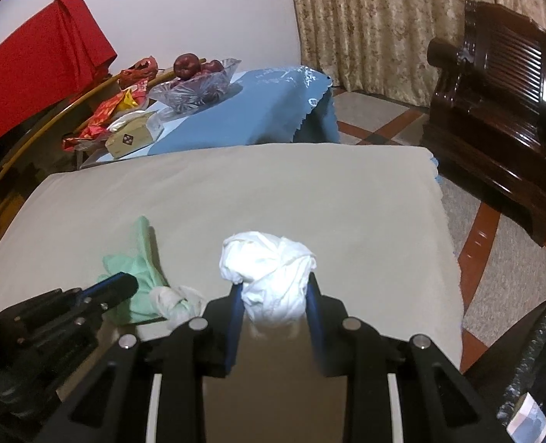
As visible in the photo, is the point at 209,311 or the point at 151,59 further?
the point at 151,59

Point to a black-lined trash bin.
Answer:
[536, 386]

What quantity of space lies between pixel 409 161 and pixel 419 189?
0.054 meters

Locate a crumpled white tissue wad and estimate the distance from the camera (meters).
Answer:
(270, 271), 0.100 meters

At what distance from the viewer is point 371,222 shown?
0.663ft

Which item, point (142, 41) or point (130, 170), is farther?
point (142, 41)

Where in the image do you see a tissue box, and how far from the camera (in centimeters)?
[131, 138], 41.7 centimeters

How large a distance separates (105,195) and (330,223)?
382mm

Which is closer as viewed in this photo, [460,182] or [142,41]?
[460,182]

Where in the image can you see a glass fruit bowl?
(197,86)

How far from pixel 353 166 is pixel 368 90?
1929 millimetres

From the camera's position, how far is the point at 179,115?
1.746 ft

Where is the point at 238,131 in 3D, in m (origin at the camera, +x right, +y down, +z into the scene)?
(-0.060, -0.155, 0.386)

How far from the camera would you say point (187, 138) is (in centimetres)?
41.1

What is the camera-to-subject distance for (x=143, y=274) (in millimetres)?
172

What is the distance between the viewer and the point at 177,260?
21.2 cm

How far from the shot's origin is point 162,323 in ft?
0.555

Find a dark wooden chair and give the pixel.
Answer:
(506, 98)

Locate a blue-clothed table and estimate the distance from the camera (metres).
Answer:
(274, 113), 0.452 metres

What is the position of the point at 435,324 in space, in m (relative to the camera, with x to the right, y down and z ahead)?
(0.119, 0.075, 0.130)

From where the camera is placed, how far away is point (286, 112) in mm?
512

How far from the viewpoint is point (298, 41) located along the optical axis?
1.815m

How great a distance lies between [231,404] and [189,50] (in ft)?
6.247
